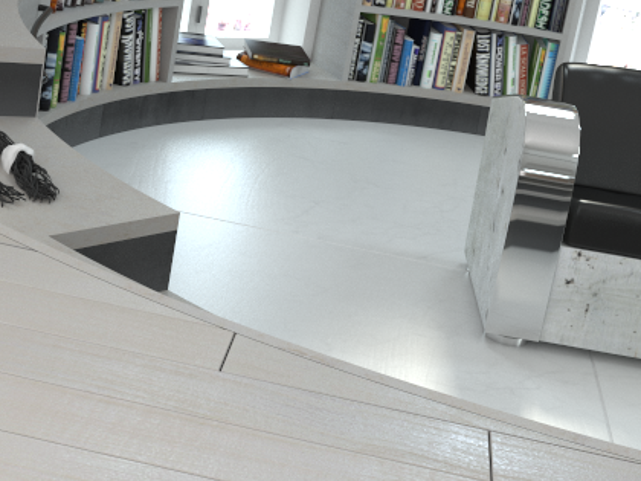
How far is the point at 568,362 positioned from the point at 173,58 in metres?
2.14

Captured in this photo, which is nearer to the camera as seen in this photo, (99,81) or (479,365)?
(479,365)

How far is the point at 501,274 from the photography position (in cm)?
374

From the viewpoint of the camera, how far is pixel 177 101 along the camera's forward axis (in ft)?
17.5

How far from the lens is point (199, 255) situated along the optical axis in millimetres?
4046

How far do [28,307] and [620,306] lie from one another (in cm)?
231

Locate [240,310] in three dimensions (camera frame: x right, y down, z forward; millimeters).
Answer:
(-219, 189, 3719)

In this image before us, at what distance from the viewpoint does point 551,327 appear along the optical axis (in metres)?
3.80

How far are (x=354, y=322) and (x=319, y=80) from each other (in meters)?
2.17

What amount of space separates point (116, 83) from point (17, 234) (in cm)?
309

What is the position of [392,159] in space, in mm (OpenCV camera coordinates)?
(288, -324, 5421)

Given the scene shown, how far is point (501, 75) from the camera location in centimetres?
600

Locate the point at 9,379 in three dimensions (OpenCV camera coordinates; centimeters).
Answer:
(-37, 16, 162)

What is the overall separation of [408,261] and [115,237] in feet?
5.85

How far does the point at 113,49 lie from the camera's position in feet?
16.2

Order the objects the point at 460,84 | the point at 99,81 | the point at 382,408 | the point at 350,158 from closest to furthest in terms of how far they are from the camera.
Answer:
1. the point at 382,408
2. the point at 99,81
3. the point at 350,158
4. the point at 460,84

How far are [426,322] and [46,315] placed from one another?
219cm

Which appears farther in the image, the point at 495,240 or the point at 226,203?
the point at 226,203

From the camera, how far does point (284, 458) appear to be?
1568mm

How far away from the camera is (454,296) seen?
4115 mm

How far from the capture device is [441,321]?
3.92 m

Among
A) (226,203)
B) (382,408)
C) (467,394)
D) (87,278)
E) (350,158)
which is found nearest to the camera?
(382,408)
